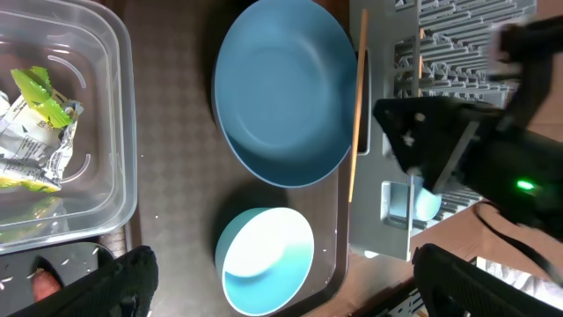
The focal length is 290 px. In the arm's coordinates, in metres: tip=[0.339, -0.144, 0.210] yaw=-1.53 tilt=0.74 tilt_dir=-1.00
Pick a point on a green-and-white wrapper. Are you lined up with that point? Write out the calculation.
Green-and-white wrapper: at (36, 97)
Where the gripper would land if it went straight down: (139, 175)
Offset right in the picture ≈ -0.067 m
Offset up in the picture ≈ 0.063 m
Picture right, in the arm's axes = (cos(yaw), sin(yaw)) = (cos(-1.53), sin(-1.53)) = (0.041, -0.999)
Picture up, in the arm's axes = (-sin(yaw), cos(yaw)) = (0.999, 0.041)
Move = offset right * picture right + offset up * picture up = -0.067 * (0.041, -0.999) + 0.063 * (0.999, 0.041) = (0.060, 0.070) m
New position = tip + move = (0.339, -0.144) + (0.060, 0.070) = (0.399, -0.074) m
Distance to move = sqrt(0.060^2 + 0.070^2) = 0.092 m
Lined up (within 0.02 m)? 0.092 >= 0.02, so no
